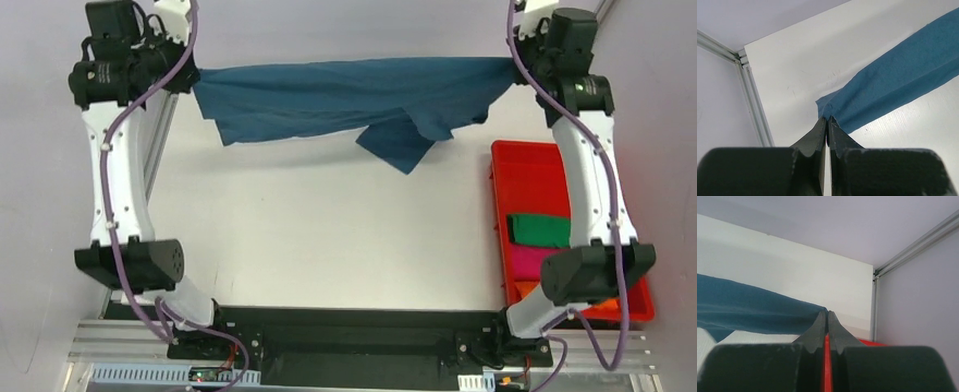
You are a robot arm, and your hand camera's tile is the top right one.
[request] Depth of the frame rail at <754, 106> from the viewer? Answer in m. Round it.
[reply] 0.56
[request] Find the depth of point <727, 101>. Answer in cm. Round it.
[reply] 47
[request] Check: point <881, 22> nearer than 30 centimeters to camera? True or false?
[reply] false
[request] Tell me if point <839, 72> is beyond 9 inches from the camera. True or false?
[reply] true
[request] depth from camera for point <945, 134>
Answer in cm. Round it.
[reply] 47
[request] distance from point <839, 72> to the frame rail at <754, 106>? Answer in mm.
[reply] 319
